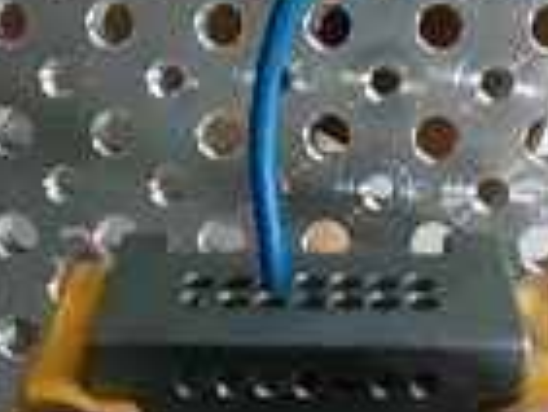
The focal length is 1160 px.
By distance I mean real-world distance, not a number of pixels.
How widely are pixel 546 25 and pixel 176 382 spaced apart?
0.125 meters

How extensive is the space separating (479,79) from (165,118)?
0.194ft

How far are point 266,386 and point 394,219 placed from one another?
108 mm

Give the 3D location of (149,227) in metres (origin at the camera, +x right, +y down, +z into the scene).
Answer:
(-0.024, 0.004, 0.223)

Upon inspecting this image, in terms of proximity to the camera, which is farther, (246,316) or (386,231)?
(386,231)

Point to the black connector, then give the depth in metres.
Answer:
[301,328], 0.113 metres

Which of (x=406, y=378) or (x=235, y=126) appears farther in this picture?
(x=235, y=126)

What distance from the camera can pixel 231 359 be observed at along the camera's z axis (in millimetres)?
112

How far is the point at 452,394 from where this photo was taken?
0.113m

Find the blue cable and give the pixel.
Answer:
[270,87]

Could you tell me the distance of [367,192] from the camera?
0.218 metres

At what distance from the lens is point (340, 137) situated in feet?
0.720

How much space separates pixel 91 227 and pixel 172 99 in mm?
30

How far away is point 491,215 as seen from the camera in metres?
0.217

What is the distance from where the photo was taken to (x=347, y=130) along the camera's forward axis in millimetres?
218

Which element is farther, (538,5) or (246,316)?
(538,5)

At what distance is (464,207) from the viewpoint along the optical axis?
217mm

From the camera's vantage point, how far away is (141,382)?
0.373 ft

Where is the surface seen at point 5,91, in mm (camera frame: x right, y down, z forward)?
(-51, -22, 222)
